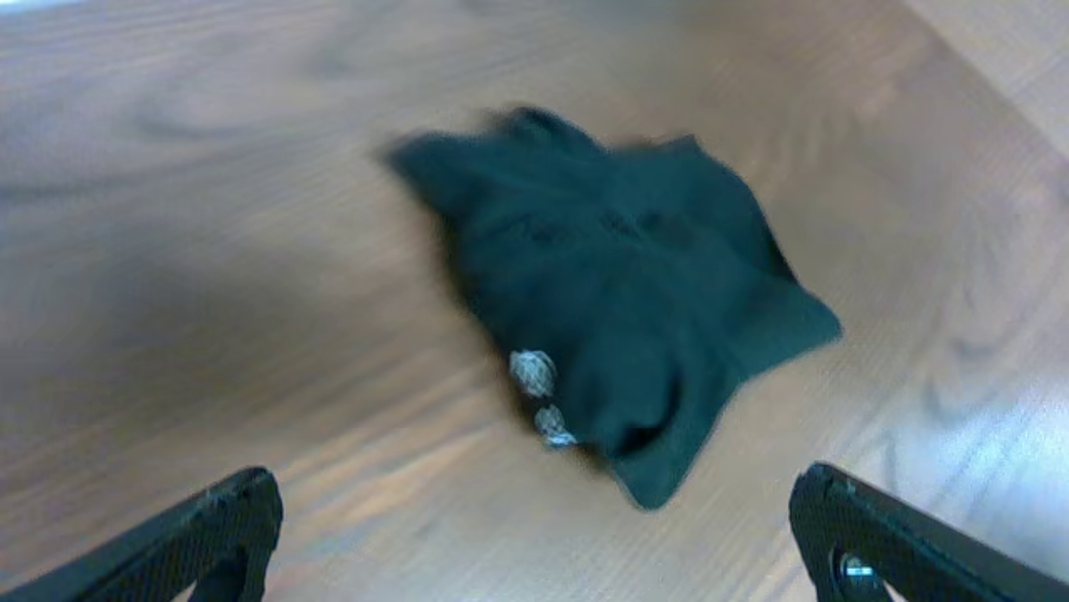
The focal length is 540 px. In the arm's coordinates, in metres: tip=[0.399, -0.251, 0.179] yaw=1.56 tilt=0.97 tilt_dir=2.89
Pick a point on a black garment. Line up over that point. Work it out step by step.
Black garment: pixel (625, 275)
Spot straight below the gripper: (406, 546)
Offset right in the image ≈ 0.081 m
Offset up in the image ≈ 0.117 m
Image right, in the arm's axes = (cos(yaw), sin(yaw)) = (cos(1.56), sin(1.56)) = (0.011, 1.000)
Image up, in the arm's axes = (-sin(yaw), cos(yaw)) = (-1.000, 0.011)
Move = offset right × image right + offset up × image up = 0.081 × (0.011, 1.000) + 0.117 × (-1.000, 0.011) = (-0.116, 0.082) m
Target = tip + move = (0.399, -0.251) + (-0.116, 0.082) = (0.283, -0.169) m
Distance to move = √((-0.116)² + 0.082²) = 0.142 m
Lined up to begin with (within 0.02 m)? 0.142 ≥ 0.02, so no
